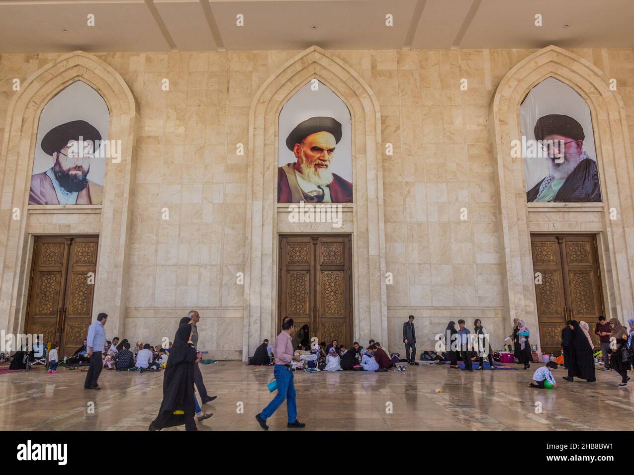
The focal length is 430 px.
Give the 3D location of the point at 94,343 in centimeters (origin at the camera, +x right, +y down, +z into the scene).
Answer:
(-401, 191, 773)

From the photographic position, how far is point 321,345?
478 inches

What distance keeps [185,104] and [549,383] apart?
40.6 ft

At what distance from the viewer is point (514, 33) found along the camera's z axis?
516 inches

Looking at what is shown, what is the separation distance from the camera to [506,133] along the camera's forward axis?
13.2 m

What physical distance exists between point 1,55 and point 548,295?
18721mm

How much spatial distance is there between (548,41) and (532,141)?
3.21 meters

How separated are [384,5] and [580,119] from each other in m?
7.08

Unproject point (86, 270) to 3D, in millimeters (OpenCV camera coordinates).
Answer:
(-6887, 990, 12823)

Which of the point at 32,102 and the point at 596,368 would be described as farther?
the point at 32,102

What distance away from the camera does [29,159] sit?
13.3 metres

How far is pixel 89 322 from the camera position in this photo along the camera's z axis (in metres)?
12.5

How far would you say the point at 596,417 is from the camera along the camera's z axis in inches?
218

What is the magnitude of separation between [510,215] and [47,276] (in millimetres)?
13934

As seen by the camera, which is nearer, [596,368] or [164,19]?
[596,368]

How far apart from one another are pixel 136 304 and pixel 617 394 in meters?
11.6

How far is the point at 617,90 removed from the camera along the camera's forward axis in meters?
13.5

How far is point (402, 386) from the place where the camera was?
8.01m

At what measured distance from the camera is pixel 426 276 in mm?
12701

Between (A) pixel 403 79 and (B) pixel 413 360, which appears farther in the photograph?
(A) pixel 403 79

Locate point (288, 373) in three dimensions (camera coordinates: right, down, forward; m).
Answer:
(-0.33, 1.60, 5.06)
